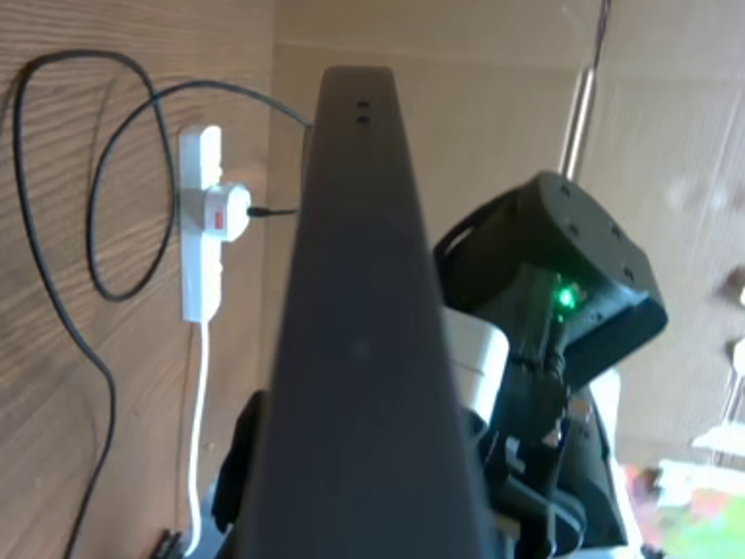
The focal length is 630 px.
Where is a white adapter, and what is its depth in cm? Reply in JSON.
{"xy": [216, 200], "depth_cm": 61.3}
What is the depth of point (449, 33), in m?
0.859
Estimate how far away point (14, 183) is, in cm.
36.2
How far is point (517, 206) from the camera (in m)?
0.224
